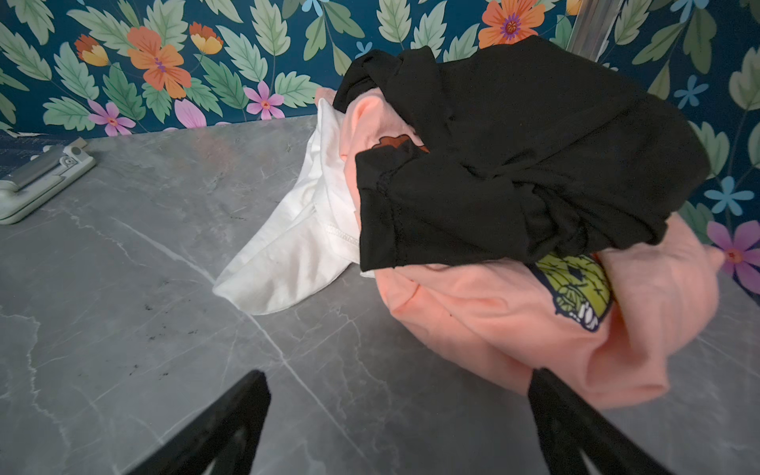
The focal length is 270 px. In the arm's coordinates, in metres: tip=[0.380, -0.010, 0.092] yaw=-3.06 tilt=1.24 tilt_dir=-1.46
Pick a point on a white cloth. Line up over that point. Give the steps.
White cloth: pixel (302, 248)
Spot straight below the gripper: (406, 427)
Offset right in the picture ≈ -0.075 m
Offset up in the picture ≈ 0.101 m
Picture right, in the arm's axes = (cos(yaw), sin(yaw)) = (cos(-3.06), sin(-3.06)) = (-0.997, -0.082)
Picture up, in the arm's axes = (-sin(yaw), cos(yaw)) = (0.082, -0.997)
Move = offset right × picture right + offset up × picture up = -0.075 × (-0.997, -0.082) + 0.101 × (0.082, -0.997) = (0.083, -0.095) m
Target = tip + move = (0.380, -0.010) + (0.083, -0.095) = (0.463, -0.105) m
Distance to move = √(0.083² + (-0.095)²) = 0.126 m
Lined up to begin with (within 0.02 m)? 0.126 ≥ 0.02, so no
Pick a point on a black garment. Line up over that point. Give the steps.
Black garment: pixel (563, 164)
Spot straight below the gripper: (406, 427)
Offset right in the picture ≈ 0.103 m
Offset up in the picture ≈ 0.112 m
Picture right, in the arm's axes = (cos(yaw), sin(yaw)) = (cos(-3.06), sin(-3.06)) = (-0.997, -0.082)
Picture up, in the arm's axes = (-sin(yaw), cos(yaw)) = (0.082, -0.997)
Move = offset right × picture right + offset up × picture up = 0.103 × (-0.997, -0.082) + 0.112 × (0.082, -0.997) = (-0.094, -0.120) m
Target = tip + move = (0.380, -0.010) + (-0.094, -0.120) = (0.286, -0.130) m
Distance to move = √((-0.094)² + (-0.120)²) = 0.152 m
Lined up to begin with (within 0.02 m)? 0.152 ≥ 0.02, so no
